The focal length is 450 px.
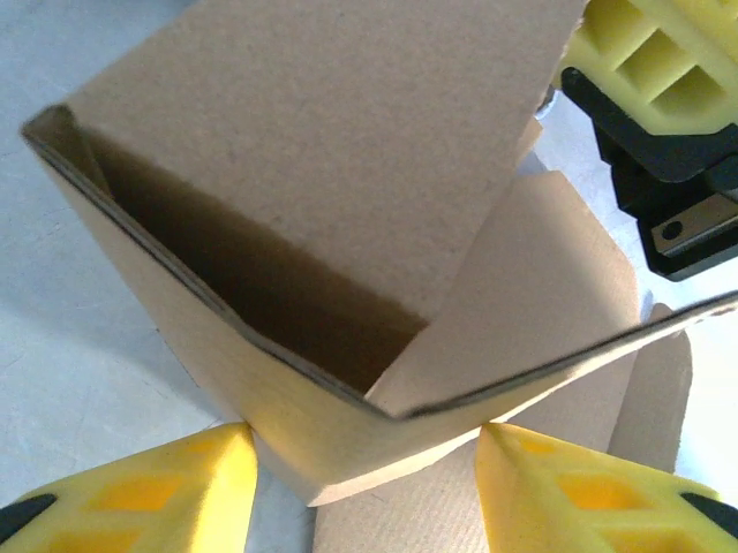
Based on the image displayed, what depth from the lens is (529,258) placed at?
26.3 centimetres

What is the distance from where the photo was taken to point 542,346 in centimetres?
24.9

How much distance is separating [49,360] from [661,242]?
0.648ft

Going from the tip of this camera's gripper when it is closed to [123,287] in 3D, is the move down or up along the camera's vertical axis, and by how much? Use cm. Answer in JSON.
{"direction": "up", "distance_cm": 3.2}

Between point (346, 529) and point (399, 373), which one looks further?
point (399, 373)

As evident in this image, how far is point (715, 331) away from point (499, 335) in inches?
8.45

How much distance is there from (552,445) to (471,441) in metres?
0.145

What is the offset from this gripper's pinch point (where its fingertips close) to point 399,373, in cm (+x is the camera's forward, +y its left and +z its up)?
(11.3, -1.6, -0.8)

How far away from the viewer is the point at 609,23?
9.3 centimetres

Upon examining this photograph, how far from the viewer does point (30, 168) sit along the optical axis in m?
0.160

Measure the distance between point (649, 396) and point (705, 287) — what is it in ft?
0.411

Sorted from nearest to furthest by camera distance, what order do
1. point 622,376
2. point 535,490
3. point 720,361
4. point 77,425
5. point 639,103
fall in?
1. point 535,490
2. point 639,103
3. point 77,425
4. point 622,376
5. point 720,361

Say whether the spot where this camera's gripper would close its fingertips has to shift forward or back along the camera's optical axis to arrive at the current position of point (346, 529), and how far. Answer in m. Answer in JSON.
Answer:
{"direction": "forward", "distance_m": 0.084}

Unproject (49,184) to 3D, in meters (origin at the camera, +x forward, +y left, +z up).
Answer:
(0.161, 0.113, 0.034)

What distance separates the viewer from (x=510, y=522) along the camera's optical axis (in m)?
0.074

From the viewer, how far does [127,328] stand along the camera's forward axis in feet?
0.528

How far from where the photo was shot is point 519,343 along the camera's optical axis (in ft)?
0.796

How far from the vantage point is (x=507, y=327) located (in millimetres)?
242

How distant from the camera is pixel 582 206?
29.9 centimetres

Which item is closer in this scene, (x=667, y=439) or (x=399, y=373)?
(x=399, y=373)

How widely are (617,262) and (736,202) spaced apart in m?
0.207

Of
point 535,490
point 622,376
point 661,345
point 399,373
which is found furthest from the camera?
point 661,345

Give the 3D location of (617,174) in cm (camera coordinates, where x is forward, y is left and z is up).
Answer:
(14.9, -8.5, 3.4)

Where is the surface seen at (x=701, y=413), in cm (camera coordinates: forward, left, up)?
(30.1, -22.8, -9.1)

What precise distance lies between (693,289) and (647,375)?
0.101 m

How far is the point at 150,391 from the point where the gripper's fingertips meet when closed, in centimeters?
10.1

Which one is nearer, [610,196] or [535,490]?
[535,490]
